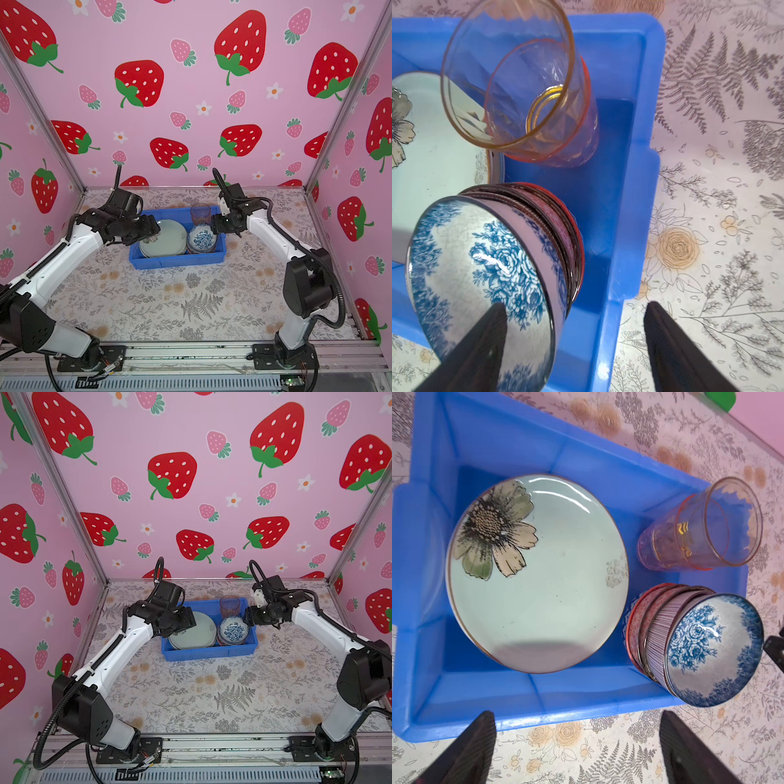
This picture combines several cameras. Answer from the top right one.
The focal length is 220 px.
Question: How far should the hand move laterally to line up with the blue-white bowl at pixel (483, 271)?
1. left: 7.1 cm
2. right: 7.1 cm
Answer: 1. left: 7.1 cm

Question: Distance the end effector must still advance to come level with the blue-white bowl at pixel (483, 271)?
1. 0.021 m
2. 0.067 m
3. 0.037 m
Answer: 2. 0.067 m

